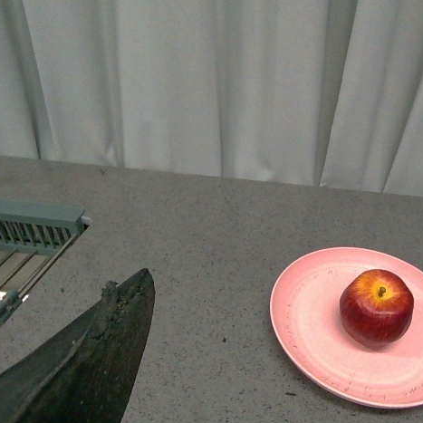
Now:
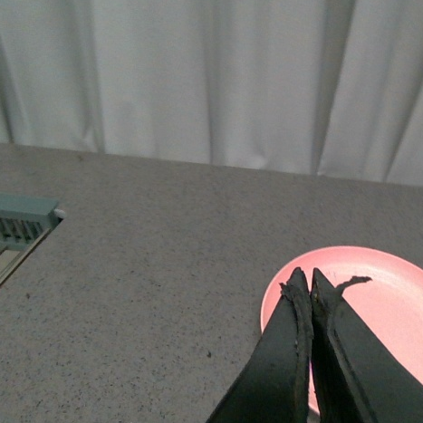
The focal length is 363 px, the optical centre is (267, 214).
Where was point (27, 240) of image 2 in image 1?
[55, 246]
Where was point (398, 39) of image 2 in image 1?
[391, 63]
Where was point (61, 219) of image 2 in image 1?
[87, 226]
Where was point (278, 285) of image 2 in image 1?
[285, 281]
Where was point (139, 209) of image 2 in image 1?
[157, 216]
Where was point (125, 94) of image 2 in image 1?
[145, 113]
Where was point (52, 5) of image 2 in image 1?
[83, 37]
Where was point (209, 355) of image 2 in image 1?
[224, 340]
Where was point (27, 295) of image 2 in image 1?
[61, 290]
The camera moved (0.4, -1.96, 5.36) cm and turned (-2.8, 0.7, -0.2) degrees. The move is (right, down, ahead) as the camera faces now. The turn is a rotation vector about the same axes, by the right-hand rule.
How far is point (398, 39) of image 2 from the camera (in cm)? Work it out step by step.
Match in image 1: (391, 63)
Lens distortion: small
With the camera's turn undone = (391, 63) rotated by (2.8, -0.7, 0.2) degrees = (389, 43)
Parallax in x = 389 - 398 = -9 px, too small to triangulate
Depth by eye ≈ 53.3 cm
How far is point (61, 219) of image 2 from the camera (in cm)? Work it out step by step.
Match in image 1: (87, 226)
Lens distortion: small
With the camera's turn undone = (87, 226) rotated by (2.8, -0.7, 0.2) degrees = (81, 208)
Parallax in x = 81 - 61 = 20 px
Pixels from centre = 81 - 267 = -186 px
Depth = (focal length × move right - pixels from centre × move ahead) / parallax = (363 × 0.4 - (-186) × 5.36) / 20 = (145.2 - (-996.96)) / 20 = 1142.16 / 20 = 57.1 cm
